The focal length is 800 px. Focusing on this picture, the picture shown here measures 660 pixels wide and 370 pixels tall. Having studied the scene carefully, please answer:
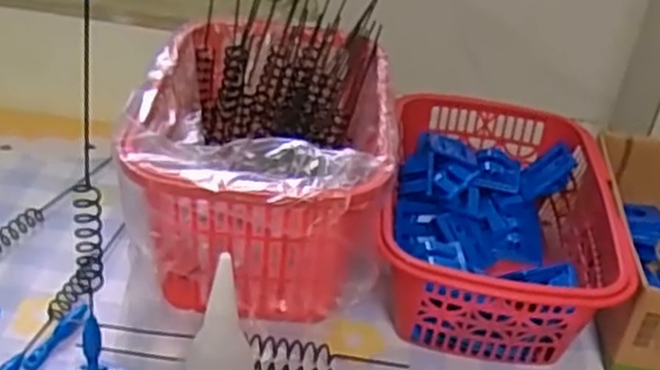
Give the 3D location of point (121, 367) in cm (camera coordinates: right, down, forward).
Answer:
(-11.5, 10.1, 43.9)

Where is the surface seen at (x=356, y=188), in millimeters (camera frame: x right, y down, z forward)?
(14, 2, 413)

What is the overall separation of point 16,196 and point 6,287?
0.092m

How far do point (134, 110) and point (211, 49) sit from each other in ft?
0.444

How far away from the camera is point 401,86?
2.324 ft

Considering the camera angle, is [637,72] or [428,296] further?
[637,72]

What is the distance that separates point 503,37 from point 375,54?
18.0 cm

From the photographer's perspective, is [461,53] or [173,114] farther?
[461,53]

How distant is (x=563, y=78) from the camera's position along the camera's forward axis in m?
0.707

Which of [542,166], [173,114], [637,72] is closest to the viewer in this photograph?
[173,114]

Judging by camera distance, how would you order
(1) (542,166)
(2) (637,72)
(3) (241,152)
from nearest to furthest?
(3) (241,152) → (1) (542,166) → (2) (637,72)

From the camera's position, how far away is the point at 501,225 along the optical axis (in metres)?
0.564

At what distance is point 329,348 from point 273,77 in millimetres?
212

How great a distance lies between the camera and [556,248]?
0.559m

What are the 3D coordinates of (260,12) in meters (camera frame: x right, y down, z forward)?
(-0.052, -0.128, 0.590)

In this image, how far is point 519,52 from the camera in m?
0.706

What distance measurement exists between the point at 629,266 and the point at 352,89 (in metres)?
0.228

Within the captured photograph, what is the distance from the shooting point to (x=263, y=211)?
42.6 centimetres

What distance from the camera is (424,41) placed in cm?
70.2

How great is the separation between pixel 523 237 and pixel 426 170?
8.5 centimetres

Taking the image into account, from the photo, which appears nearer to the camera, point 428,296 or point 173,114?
point 428,296

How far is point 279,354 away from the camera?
45.0 cm

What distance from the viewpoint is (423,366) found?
1.537 ft
